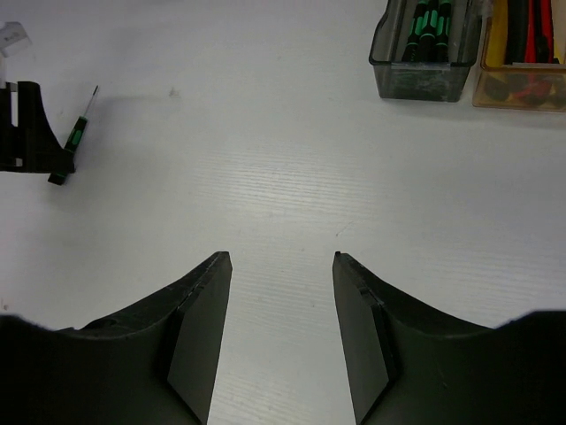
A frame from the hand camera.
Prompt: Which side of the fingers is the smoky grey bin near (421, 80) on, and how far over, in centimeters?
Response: 11.9 centimeters right

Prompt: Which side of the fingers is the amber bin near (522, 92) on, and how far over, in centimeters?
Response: 19.3 centimeters right

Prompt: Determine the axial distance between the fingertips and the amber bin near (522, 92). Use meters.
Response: 0.172 meters

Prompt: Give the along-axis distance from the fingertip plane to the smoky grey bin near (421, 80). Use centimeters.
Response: 19.7 centimeters

